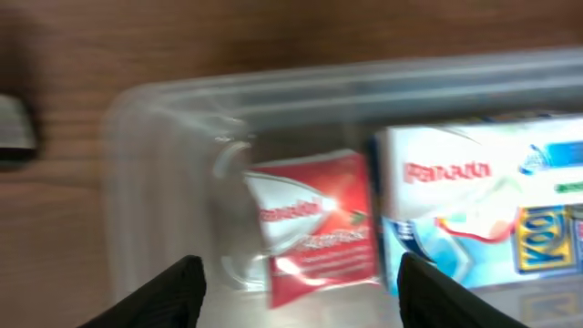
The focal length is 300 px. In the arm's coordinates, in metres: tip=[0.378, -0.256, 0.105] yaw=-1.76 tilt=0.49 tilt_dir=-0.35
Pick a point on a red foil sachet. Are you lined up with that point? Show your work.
Red foil sachet: at (313, 223)
Going straight down, the gripper lands at: (281, 228)
Offset right in the image ≈ 0.018 m
Offset up in the image ≈ 0.002 m
Image right, in the arm's axes = (cos(yaw), sin(yaw)) = (cos(-1.76), sin(-1.76)) = (-0.188, -0.982)
Image up, in the arm's axes = (-sin(yaw), cos(yaw)) = (0.982, -0.188)
Move = offset right × image right + offset up × image up = 0.018 × (-0.188, -0.982) + 0.002 × (0.982, -0.188) = (-0.001, -0.018) m
Goal = tip + move = (0.378, -0.256) + (-0.001, -0.018) = (0.377, -0.274) m
Length of the move = √((-0.001)² + (-0.018)²) = 0.018 m
Lined up (within 0.02 m)? 0.018 < 0.02, so yes
